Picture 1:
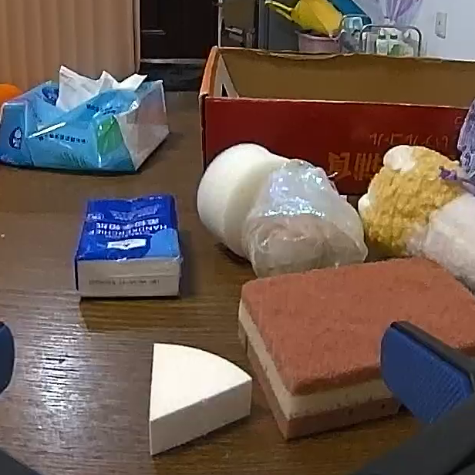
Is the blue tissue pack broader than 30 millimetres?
Yes
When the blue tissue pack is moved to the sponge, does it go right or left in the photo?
right
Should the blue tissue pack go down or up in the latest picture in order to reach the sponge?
down
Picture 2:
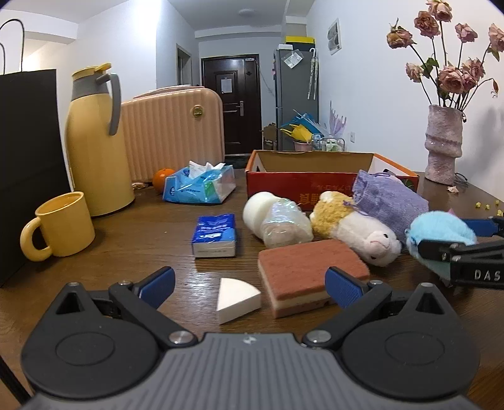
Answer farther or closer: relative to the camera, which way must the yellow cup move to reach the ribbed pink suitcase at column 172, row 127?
farther
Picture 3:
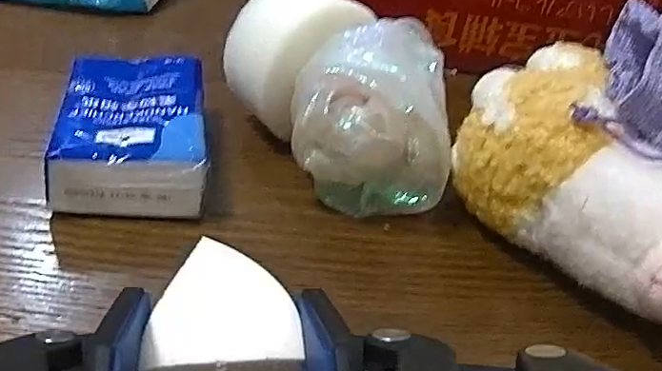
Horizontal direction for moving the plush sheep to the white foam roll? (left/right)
left
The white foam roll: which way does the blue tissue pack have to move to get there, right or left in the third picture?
right
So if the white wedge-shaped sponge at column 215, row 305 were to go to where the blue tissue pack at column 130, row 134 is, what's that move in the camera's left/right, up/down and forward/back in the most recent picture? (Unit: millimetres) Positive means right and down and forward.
(-30, -33, +100)
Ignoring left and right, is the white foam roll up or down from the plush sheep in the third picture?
up
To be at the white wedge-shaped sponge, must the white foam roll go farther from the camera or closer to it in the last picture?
closer
